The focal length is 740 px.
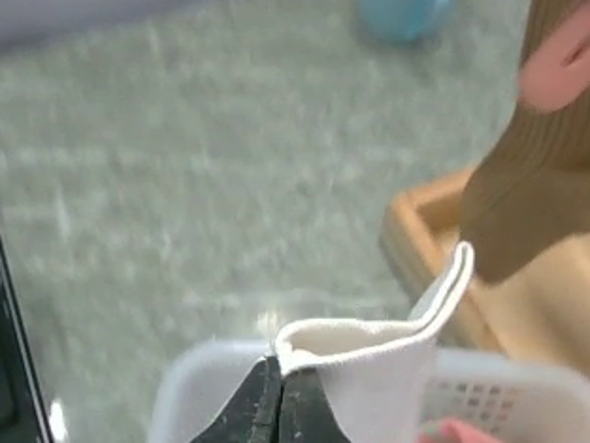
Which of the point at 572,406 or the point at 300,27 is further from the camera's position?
the point at 300,27

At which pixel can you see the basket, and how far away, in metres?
(532, 406), 0.437 metres

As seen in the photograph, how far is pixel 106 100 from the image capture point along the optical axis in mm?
682

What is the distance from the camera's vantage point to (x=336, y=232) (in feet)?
1.988

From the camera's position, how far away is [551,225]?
18.04 inches

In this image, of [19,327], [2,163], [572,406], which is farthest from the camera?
[2,163]

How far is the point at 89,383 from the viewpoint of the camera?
1.746 ft

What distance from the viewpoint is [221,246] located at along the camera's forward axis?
59.8cm

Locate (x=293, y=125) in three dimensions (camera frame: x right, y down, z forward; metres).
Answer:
(-0.001, -0.084, 0.668)

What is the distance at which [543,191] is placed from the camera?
437mm

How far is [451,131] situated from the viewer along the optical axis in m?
0.667

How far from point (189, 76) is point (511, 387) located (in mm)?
420

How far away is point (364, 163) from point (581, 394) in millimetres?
291

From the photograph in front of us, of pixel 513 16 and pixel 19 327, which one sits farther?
pixel 513 16

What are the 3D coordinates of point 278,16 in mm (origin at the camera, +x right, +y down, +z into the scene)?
(-16, -199, 744)

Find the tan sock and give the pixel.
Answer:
(551, 170)

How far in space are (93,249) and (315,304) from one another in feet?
0.602

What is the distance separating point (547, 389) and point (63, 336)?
347 mm

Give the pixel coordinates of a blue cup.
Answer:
(406,0)

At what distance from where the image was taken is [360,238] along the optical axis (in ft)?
1.977

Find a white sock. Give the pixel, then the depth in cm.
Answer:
(381, 389), 15.8 cm
